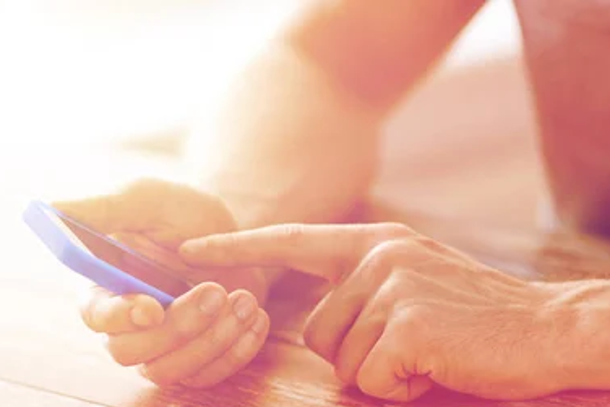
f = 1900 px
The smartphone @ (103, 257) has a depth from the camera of 0.90 metres.
